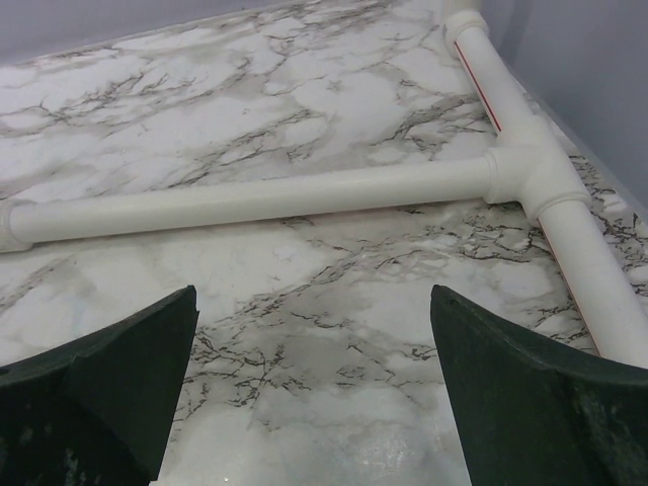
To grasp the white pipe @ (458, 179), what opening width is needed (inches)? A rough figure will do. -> About 1 in.
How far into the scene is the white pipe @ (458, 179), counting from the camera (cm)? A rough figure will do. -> The white pipe @ (458, 179) sits about 24 cm away.
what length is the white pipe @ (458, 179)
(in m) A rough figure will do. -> About 0.30 m.
